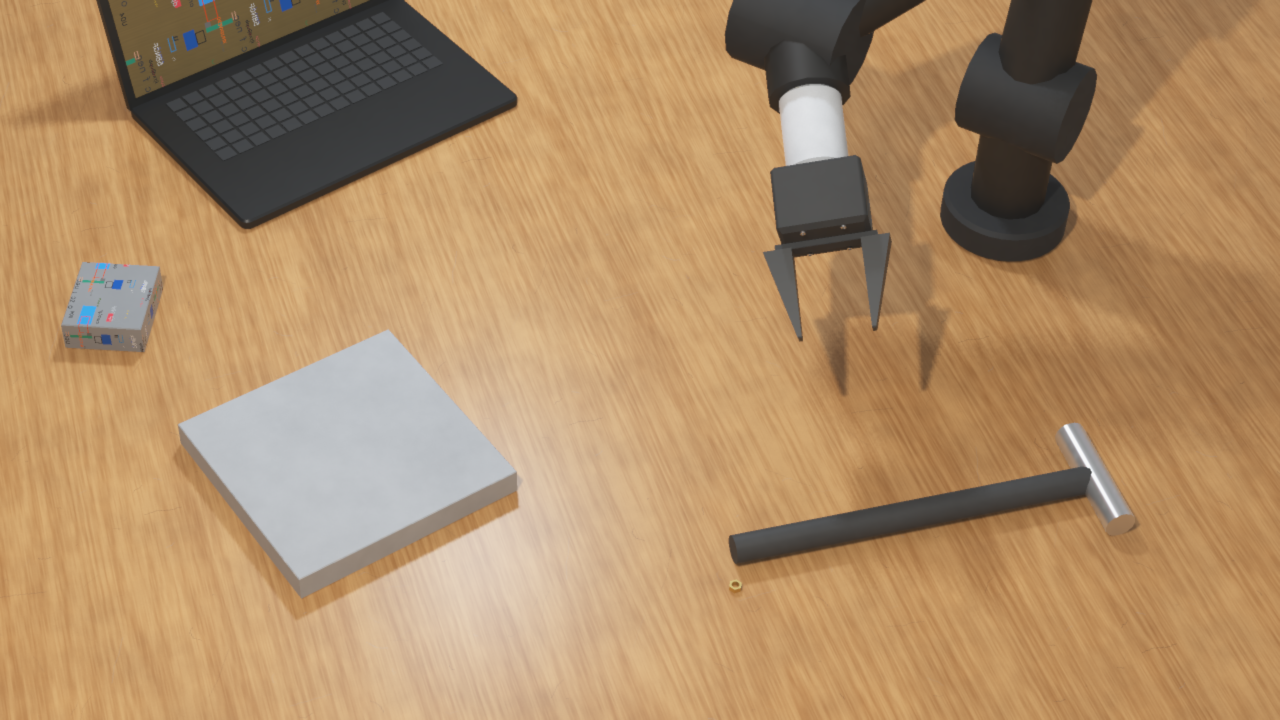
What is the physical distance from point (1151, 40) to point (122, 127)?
3.567 ft

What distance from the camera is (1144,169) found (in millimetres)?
2290

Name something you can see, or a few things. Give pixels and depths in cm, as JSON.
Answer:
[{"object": "hammer", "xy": [954, 506], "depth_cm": 192.9}, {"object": "box", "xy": [346, 461], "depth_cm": 194.0}]

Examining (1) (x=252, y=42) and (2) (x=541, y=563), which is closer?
(2) (x=541, y=563)

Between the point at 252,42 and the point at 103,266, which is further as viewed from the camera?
the point at 252,42

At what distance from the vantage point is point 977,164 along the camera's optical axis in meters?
2.17

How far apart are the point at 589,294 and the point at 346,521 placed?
36.8cm

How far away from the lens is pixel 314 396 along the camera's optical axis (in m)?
1.99

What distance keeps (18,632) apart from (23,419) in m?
0.24

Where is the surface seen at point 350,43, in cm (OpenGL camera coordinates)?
(-30.2, 33.1, -237.5)

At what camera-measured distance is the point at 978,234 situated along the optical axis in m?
2.17

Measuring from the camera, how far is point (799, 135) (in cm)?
191.6

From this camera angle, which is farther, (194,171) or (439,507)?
(194,171)

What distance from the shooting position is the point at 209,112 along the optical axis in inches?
90.06

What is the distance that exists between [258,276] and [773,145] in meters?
0.54

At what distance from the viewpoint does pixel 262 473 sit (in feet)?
6.33

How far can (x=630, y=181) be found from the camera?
88.66 inches

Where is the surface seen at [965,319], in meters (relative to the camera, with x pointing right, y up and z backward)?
(0.304, 0.038, -2.126)
